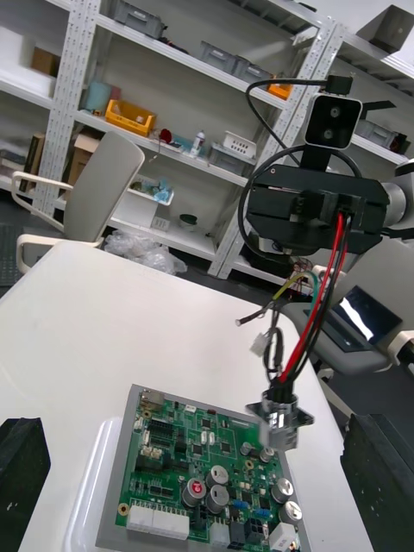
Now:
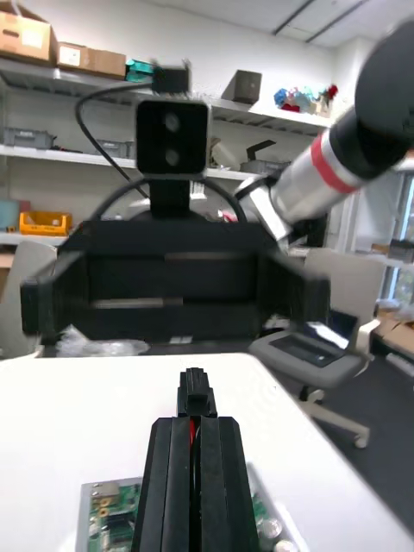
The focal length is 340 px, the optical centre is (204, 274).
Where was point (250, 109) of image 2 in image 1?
[384, 59]
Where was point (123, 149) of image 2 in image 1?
[231, 63]
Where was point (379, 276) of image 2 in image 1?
out of view
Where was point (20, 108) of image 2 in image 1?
out of view
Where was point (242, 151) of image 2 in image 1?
hidden
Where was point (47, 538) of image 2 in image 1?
[83, 407]
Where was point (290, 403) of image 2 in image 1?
[313, 377]
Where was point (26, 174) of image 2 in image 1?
[126, 59]
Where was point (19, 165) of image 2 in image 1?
[122, 47]
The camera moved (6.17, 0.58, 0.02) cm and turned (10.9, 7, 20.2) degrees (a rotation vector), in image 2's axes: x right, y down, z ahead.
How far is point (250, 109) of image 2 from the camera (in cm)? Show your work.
Same point in image 1: (384, 59)
Lens distortion: too large to triangulate
Estimated depth: about 262.1 cm
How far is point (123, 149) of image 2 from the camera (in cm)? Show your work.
Same point in image 1: (231, 63)
Lens distortion: small
With the camera's turn undone = (231, 63) rotated by (-10.9, -7, -20.2) degrees = (132, 152)
Disparity in x = 132 - 123 = 9 px, too small to triangulate
Estimated depth: about 254.2 cm
